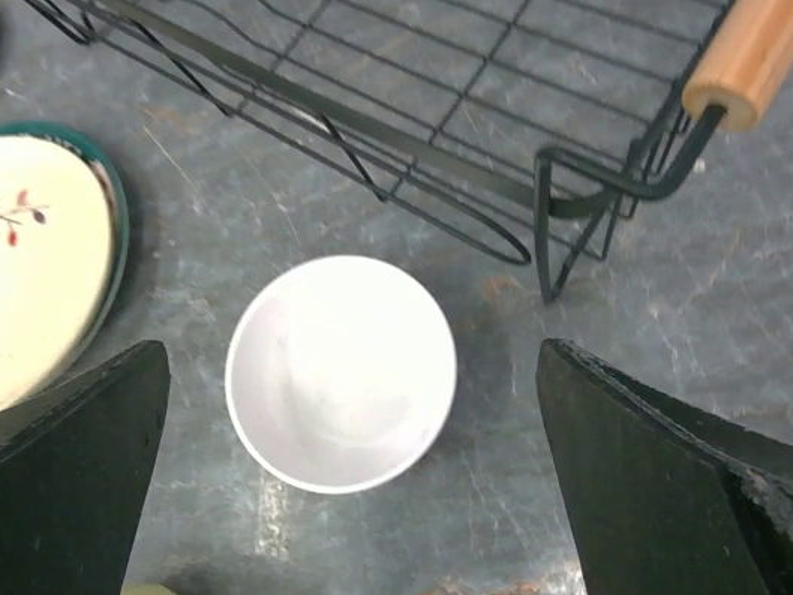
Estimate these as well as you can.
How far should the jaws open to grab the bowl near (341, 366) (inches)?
4.4 in or so.
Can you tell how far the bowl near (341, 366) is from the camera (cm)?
The bowl near (341, 366) sits about 34.8 cm away.
